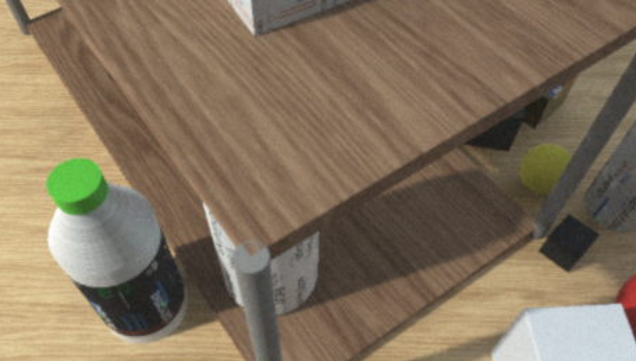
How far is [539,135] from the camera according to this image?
55.3 cm

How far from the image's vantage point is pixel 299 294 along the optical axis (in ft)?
1.360

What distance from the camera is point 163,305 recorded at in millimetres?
400

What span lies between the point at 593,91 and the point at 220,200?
48.3 centimetres

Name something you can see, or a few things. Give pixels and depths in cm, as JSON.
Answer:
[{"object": "block", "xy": [568, 243], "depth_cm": 45.3}]

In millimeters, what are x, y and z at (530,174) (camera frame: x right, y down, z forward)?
(177, -4, 491)

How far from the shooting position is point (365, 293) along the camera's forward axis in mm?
442

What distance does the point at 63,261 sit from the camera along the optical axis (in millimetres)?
335

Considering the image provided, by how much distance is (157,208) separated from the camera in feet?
1.595

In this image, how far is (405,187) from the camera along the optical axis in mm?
502

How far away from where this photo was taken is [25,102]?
57.3 cm

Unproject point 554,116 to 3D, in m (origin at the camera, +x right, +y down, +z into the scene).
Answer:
(0.225, -0.060, 0.568)
